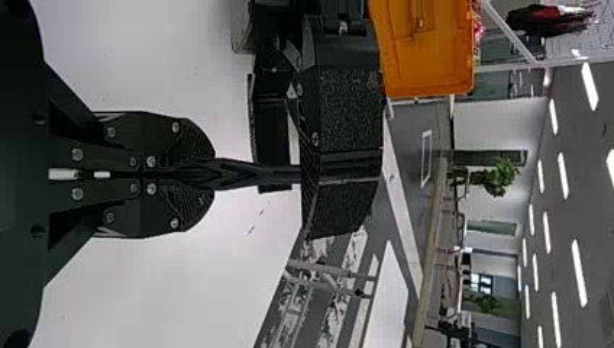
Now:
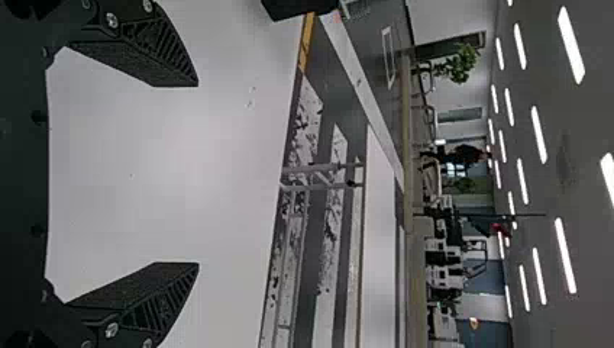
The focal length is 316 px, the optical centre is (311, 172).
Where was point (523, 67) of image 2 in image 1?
[565, 196]
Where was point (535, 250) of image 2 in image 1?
out of view
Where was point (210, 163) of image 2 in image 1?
[181, 302]
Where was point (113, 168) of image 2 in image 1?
[43, 322]
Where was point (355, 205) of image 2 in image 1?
[362, 305]
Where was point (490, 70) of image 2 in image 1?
[530, 187]
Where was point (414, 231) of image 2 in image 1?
[423, 345]
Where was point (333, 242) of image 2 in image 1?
[329, 344]
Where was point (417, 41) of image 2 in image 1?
[458, 146]
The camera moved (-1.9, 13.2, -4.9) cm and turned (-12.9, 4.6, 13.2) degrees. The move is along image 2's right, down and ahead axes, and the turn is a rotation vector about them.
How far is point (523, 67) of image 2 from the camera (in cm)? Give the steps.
Match in image 1: (565, 196)
Lens distortion: small
With the camera's turn undone = (565, 196) rotated by (12.9, -4.6, -13.2) degrees = (523, 71)
Parallax in y = 71 - 67 = 4 px, too small to triangulate
Estimated depth ≈ 704.2 cm
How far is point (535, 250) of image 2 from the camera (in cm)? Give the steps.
Match in image 1: out of view, so can't triangulate
Estimated depth ≈ 723.1 cm
